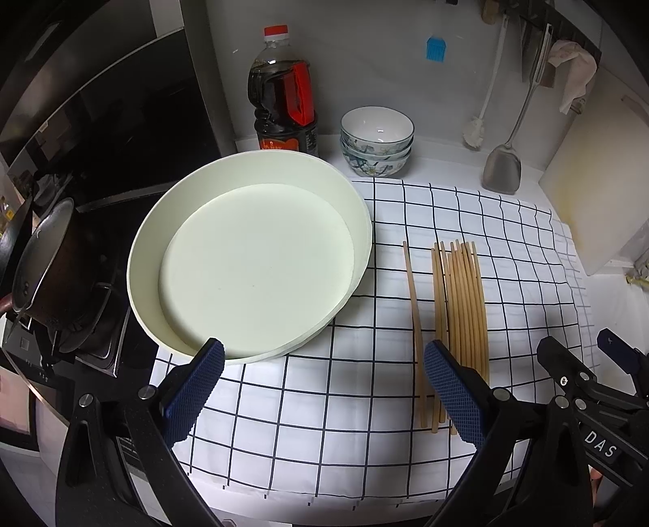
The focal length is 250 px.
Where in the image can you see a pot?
[44,259]

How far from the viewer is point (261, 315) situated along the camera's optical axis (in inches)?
10.22

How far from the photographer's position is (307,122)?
31.5 cm

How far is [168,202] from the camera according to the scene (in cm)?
29.1

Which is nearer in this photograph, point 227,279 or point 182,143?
point 227,279

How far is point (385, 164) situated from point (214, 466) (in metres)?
0.46

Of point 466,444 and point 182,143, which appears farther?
point 182,143

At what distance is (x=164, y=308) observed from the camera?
26.1cm

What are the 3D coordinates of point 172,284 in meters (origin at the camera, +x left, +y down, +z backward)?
(0.195, 0.017, -0.278)

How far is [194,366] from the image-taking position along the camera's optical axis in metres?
0.08

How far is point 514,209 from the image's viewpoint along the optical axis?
346 millimetres

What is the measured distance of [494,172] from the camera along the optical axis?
0.35 meters

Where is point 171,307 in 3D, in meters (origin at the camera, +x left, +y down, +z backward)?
(0.188, 0.044, -0.262)

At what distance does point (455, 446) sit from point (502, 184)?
0.44 metres

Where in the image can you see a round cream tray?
(251, 259)

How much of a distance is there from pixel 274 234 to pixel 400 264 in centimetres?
16.7

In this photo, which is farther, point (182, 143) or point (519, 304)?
point (182, 143)

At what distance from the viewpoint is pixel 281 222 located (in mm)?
321

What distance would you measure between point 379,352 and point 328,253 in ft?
0.42
